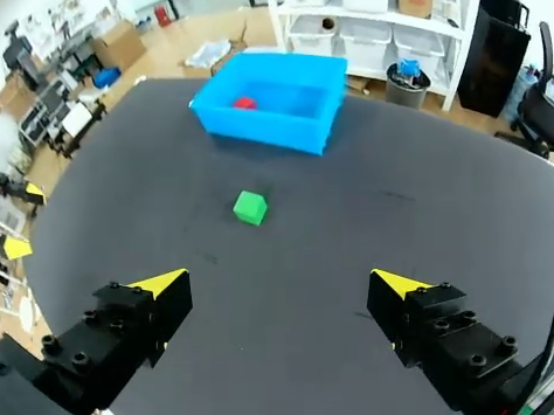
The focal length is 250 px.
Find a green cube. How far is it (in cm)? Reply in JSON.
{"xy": [250, 207], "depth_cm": 30.0}
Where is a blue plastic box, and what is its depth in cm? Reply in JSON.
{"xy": [297, 90], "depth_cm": 44.0}
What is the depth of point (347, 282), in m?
0.263
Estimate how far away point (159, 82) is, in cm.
57.2
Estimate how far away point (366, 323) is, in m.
0.235
